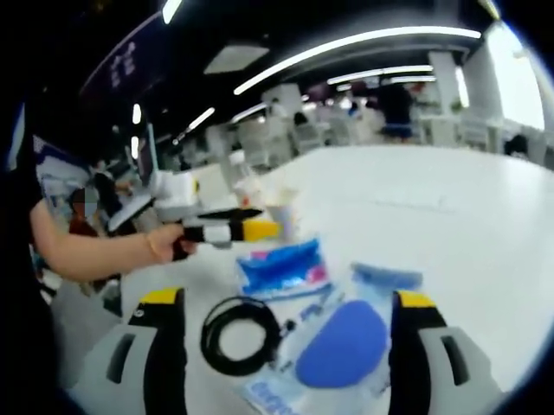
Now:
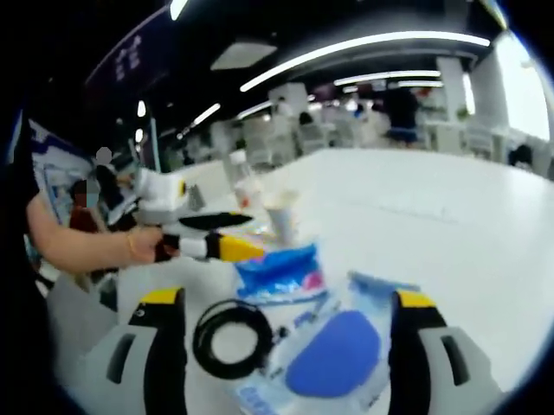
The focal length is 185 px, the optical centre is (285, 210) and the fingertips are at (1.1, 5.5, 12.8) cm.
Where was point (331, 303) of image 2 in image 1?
[335, 294]
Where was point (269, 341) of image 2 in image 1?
[277, 335]
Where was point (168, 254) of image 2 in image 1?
[185, 251]
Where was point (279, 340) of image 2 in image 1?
[286, 333]
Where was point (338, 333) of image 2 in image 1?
[345, 323]
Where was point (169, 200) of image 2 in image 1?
[185, 197]
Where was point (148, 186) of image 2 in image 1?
[164, 185]
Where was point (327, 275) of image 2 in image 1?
[330, 268]
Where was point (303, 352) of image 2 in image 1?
[311, 344]
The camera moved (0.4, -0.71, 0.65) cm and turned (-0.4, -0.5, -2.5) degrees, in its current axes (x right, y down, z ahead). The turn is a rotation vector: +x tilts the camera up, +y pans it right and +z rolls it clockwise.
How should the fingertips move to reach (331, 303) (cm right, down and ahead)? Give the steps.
Same point in image 1: (335, 294)
Lens distortion: too large to triangulate
Depth by eye ≈ 19.7 cm
Right of the camera ≈ 5.5 cm
Down from the camera ≈ 11.1 cm
Offset = (right, down, depth) - fingertips = (5.5, 11.1, 19.7) - (1.1, 5.5, 12.8) = (4.4, 5.6, 6.9) cm
Between the fingers? no
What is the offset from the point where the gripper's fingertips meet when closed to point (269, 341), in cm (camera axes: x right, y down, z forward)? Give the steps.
Same point in image 1: (277, 335)
Lens distortion: too large to triangulate
Depth by eye ≈ 16.3 cm
Right of the camera ≈ -1.7 cm
Down from the camera ≈ 14.3 cm
Offset = (right, down, depth) - fingertips = (-1.7, 14.3, 16.3) - (1.1, 5.5, 12.8) = (-2.8, 8.8, 3.5) cm
Between the fingers? no
